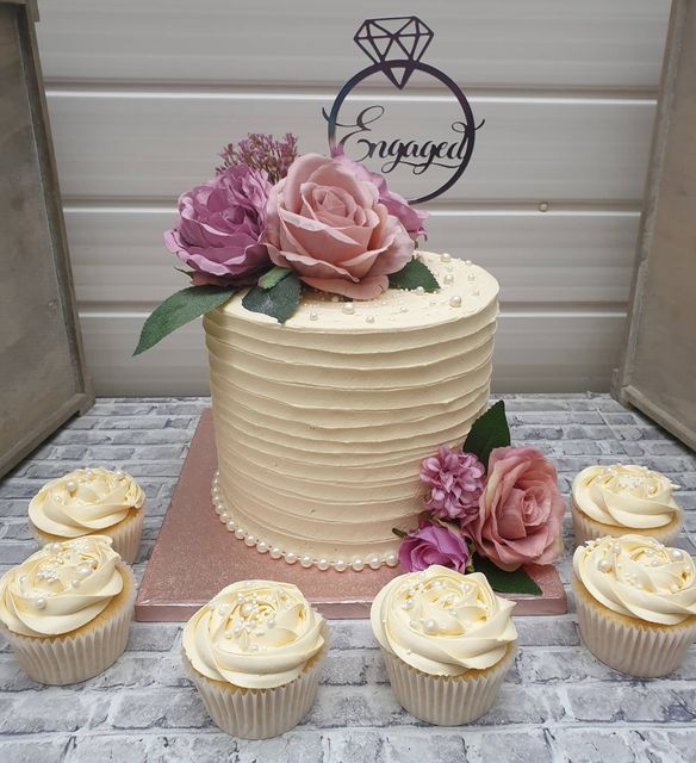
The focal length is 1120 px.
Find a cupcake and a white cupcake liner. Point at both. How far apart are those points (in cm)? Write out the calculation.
Cupcake: pixel (445, 643), depth ≈ 55.1 cm
White cupcake liner: pixel (259, 702), depth ≈ 55.7 cm
Offset across the image ≈ 9.7 cm
Depth offset = 55.7 − 55.1 = 0.6 cm
Straight-line distance = √(offset across the image² + depth offset²) = √(9.7² + 0.6²) = 9.7 cm
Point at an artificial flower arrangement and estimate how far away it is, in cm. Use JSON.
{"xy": [287, 234], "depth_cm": 61.7}
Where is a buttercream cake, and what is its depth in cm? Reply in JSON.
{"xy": [345, 411], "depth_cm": 62.5}
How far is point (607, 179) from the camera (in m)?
0.92
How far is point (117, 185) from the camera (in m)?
0.91
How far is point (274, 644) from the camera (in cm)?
55.7
